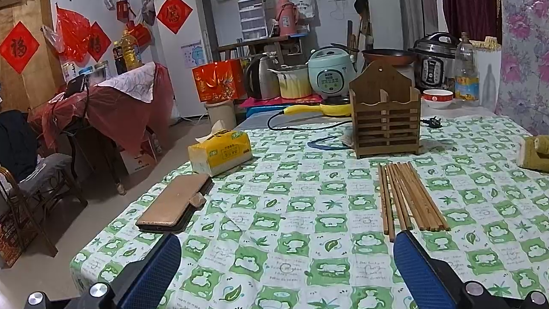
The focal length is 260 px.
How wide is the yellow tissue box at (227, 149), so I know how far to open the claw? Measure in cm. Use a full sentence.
The physical width of the yellow tissue box at (227, 149) comes out to 8.2 cm.
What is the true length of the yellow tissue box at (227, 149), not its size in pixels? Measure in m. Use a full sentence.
A ruler laid along the yellow tissue box at (227, 149) would read about 0.144 m.
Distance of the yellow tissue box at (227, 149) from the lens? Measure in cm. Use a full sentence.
The yellow tissue box at (227, 149) is at a depth of 55.1 cm.
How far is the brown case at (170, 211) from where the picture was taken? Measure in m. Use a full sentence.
Measured from the camera, the brown case at (170, 211) is 0.390 m away.
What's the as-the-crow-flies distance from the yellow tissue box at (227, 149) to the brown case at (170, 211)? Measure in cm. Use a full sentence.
Measured in 3D, the distance from the yellow tissue box at (227, 149) to the brown case at (170, 211) is 20.1 cm.
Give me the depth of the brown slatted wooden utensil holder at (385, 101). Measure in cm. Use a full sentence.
From the viewpoint of this photo, the brown slatted wooden utensil holder at (385, 101) is 49.6 cm away.
